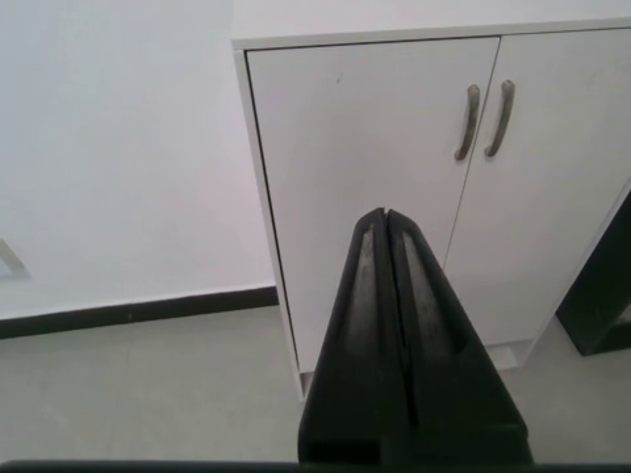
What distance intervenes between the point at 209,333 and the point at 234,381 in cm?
13.9

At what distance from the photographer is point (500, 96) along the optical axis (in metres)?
0.429

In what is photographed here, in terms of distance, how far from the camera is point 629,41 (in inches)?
15.87

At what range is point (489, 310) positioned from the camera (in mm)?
724

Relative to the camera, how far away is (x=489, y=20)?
381 mm

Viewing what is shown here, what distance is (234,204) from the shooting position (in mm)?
841

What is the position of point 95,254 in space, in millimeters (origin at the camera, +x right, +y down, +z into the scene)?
(-435, 35, 896)

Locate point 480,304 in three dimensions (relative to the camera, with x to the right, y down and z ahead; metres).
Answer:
(0.276, 0.113, 0.703)

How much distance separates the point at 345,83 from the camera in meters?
0.400

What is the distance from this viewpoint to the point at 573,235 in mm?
609

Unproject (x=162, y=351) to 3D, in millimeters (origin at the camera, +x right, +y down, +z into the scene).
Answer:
(-340, 257, 994)

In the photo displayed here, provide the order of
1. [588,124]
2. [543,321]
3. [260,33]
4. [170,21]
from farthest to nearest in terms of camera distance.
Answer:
[543,321] → [170,21] → [588,124] → [260,33]

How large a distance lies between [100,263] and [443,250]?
69.4 centimetres

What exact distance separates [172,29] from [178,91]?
8.9cm

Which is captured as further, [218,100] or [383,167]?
[218,100]

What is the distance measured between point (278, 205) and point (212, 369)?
0.599 metres

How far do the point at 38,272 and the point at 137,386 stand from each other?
30.6cm

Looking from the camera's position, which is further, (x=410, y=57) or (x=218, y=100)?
(x=218, y=100)

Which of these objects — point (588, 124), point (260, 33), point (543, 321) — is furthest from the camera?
point (543, 321)

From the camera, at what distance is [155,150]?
2.447 ft

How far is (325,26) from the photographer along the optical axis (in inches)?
14.75

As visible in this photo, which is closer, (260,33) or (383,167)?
(260,33)

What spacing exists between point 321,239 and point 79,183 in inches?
19.05
